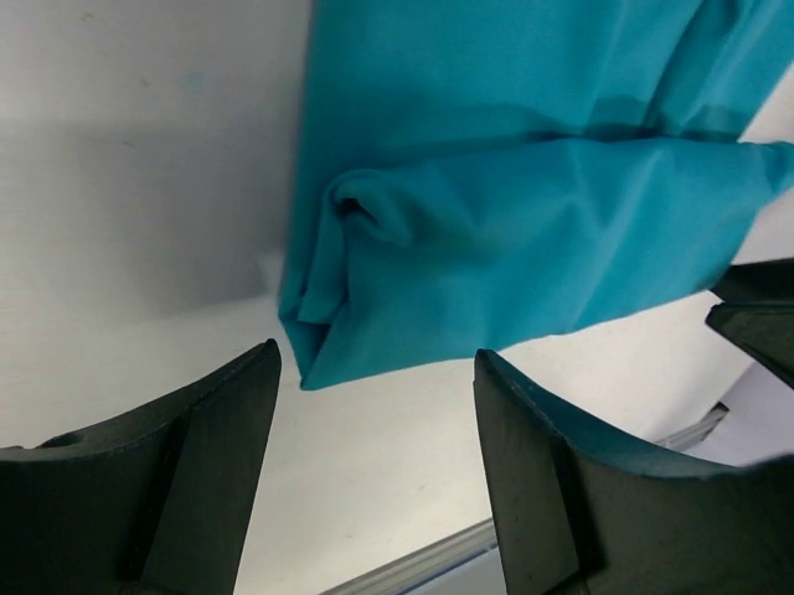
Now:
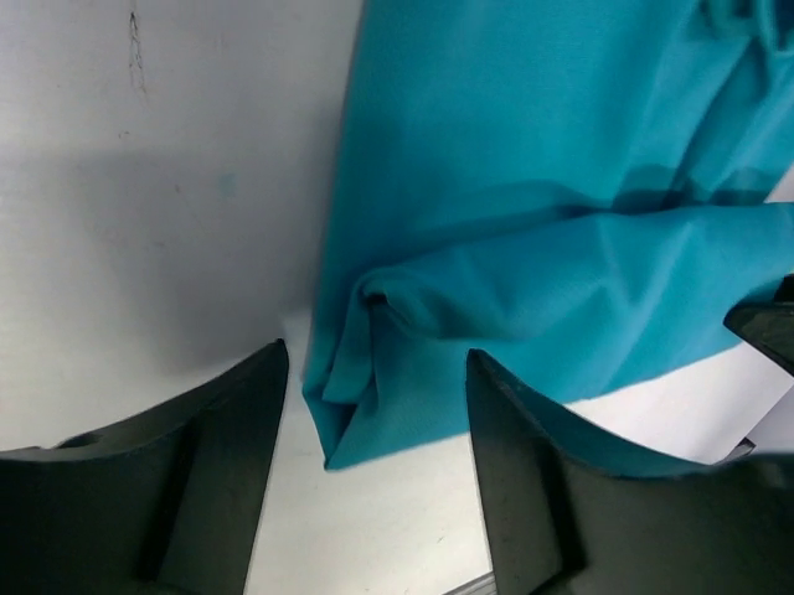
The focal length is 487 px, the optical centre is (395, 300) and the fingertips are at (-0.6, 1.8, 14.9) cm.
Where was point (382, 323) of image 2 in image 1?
[354, 234]
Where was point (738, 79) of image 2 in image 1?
[709, 7]
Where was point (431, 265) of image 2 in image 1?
[401, 174]
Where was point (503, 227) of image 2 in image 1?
[475, 151]
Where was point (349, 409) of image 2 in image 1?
[324, 327]
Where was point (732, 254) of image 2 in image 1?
[703, 187]
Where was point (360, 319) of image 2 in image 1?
[333, 230]
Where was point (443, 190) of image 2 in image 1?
[414, 106]
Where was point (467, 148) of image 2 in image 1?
[436, 63]
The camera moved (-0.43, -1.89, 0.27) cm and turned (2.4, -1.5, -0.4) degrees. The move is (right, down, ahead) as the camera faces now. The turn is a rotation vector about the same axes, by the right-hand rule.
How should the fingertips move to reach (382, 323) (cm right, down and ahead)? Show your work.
In image 1: (354, 234)
Lens distortion: small
Without the rotation = (354, 234) rotated by (-2.4, 1.5, 0.4) degrees = (367, 255)
Shift in y = 255 - 323 = -68 px
Pixels from centre = 255 - 300 = -45 px
Depth = (focal length * move down - pixels from centre * move ahead) / shift = (487 * (-1.89) - (-45) * 0.27) / (-68) = (-920.43 - (-12.15)) / (-68) = -908.28 / (-68) = 13.4 cm
Right of the camera = (x - centre x) * depth / focal length = (382 - 395) * 13.4 / 487 = -0.4 cm
Down from the camera = (y - centre y) * depth / focal length = (323 - 300) * 13.4 / 487 = 0.6 cm
Offset = (right, down, depth) - fingertips = (-0.4, 0.6, 13.4) - (-0.6, 1.8, 14.9) = (0.2, -1.2, -1.5) cm
Is that point where the fingertips would close? no
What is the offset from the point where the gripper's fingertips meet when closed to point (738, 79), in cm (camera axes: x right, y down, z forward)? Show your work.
In image 1: (709, 7)
Lens distortion: small
Without the rotation = (709, 7) rotated by (-2.4, 1.5, 0.4) degrees = (721, 32)
Shift in y = 32 - 79 = -47 px
Pixels from centre = 32 - 300 = -268 px
Depth = (focal length * move down - pixels from centre * move ahead) / shift = (487 * (-1.89) - (-268) * 0.27) / (-47) = (-920.43 - (-72.36)) / (-47) = -848.07 / (-47) = 18.0 cm
Right of the camera ≈ 12.9 cm
Down from the camera ≈ -8.3 cm
Offset = (right, down, depth) - fingertips = (12.9, -8.3, 18.0) - (-0.6, 1.8, 14.9) = (13.5, -10.1, 3.1) cm
Is that point where the fingertips would close? no
